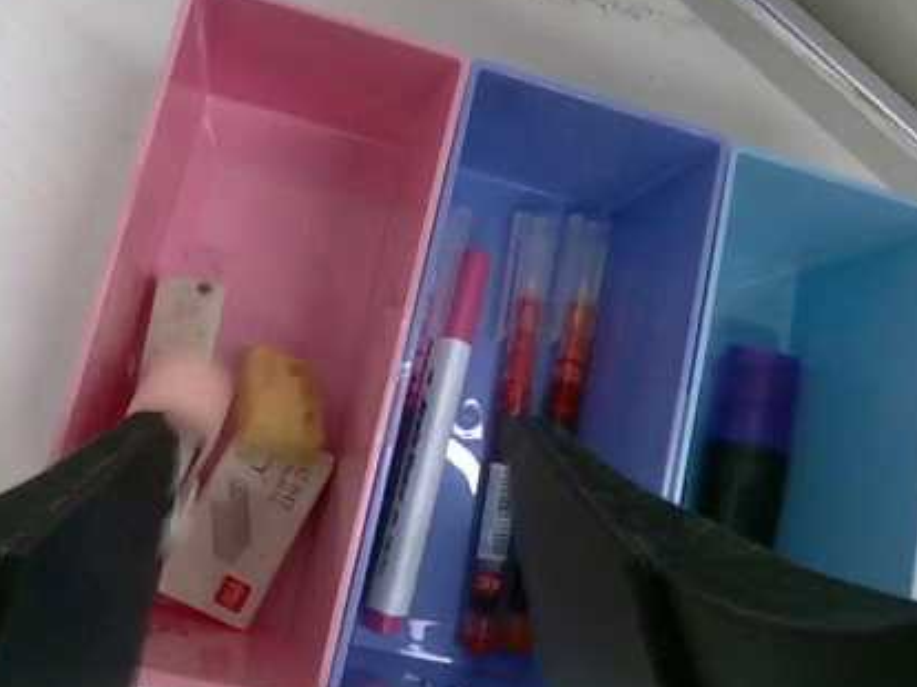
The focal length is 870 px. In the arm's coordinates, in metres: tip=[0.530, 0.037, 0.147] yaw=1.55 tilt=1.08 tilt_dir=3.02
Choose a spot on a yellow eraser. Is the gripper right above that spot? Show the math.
Yellow eraser: at (280, 395)
Going straight down, the gripper lands at: (284, 457)
Gap right in the picture ≈ -0.002 m
Gap up in the picture ≈ 0.017 m
Picture right, in the arm's axes = (cos(yaw), sin(yaw)) = (cos(1.55), sin(1.55)) = (0.021, 1.000)
Picture up, in the arm's axes = (-sin(yaw), cos(yaw)) = (-1.000, 0.021)
Move = gap right * picture right + gap up * picture up = -0.002 * (0.021, 1.000) + 0.017 * (-1.000, 0.021) = (-0.017, -0.002) m
Target = tip + move = (0.530, 0.037) + (-0.017, -0.002) = (0.513, 0.035) m
Distance to move = sqrt((-0.017)^2 + (-0.002)^2) = 0.017 m
Lined up (within 0.02 m)? 0.017 < 0.02, so yes
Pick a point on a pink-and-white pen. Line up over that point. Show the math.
Pink-and-white pen: at (441, 388)
Going straight down, the gripper lands at: (284, 457)
Gap right in the picture ≈ 0.049 m
Gap up in the picture ≈ 0.021 m
Picture right, in the arm's axes = (cos(yaw), sin(yaw)) = (cos(1.55), sin(1.55)) = (0.021, 1.000)
Picture up, in the arm's axes = (-sin(yaw), cos(yaw)) = (-1.000, 0.021)
Move = gap right * picture right + gap up * picture up = 0.049 * (0.021, 1.000) + 0.021 * (-1.000, 0.021) = (-0.020, 0.049) m
Target = tip + move = (0.530, 0.037) + (-0.020, 0.049) = (0.510, 0.086) m
Distance to move = sqrt((-0.020)^2 + 0.049^2) = 0.053 m
Lined up before moving (within 0.02 m)? 0.053 >= 0.02, so no
